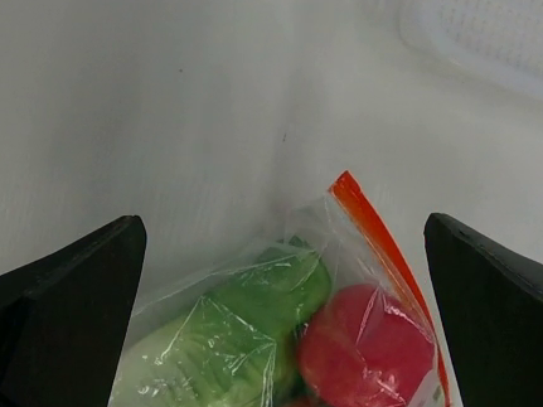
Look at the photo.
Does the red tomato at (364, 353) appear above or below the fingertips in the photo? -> Below.
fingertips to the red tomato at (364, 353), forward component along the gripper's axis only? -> 0.9 centimeters.
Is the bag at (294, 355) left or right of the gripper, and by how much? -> Right: 0.7 centimeters.
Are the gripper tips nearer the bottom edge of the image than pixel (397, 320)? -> No.
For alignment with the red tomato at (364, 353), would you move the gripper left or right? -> Right.
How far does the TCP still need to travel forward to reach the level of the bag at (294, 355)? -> 1.5 centimeters.
